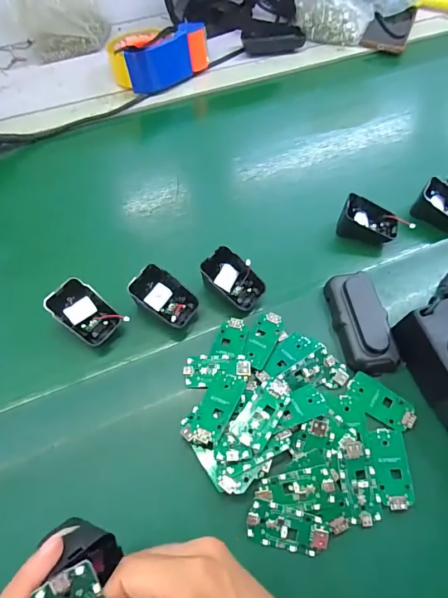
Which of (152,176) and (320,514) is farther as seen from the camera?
(152,176)

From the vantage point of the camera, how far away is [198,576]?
0.198 m

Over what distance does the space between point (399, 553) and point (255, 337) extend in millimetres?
216

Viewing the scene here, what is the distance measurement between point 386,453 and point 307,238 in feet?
0.972

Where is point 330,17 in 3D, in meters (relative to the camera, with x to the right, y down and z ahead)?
(0.189, -0.498, 0.686)

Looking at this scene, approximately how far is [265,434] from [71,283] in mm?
240

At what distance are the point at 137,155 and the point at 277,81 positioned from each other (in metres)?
0.292

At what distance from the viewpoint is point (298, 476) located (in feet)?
1.069

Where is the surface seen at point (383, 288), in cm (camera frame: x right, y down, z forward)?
(18.2, -1.2, 44.2)

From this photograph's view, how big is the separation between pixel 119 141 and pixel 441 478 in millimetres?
636

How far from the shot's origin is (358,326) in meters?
0.383

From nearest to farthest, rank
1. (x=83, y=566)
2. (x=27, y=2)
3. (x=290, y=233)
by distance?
(x=83, y=566)
(x=290, y=233)
(x=27, y=2)

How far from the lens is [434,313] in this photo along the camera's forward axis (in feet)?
1.167

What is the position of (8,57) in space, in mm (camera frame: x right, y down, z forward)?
(-392, -437, 704)

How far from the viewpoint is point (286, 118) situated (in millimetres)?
756

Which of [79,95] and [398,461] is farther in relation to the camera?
[79,95]

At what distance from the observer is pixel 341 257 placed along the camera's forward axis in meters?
0.521

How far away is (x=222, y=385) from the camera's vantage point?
35.5cm

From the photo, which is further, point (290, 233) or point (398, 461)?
point (290, 233)

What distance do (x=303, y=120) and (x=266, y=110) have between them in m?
0.079

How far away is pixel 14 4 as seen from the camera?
60.6 cm

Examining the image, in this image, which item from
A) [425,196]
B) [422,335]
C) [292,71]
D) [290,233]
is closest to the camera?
[422,335]

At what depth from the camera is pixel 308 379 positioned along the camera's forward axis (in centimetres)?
37.0
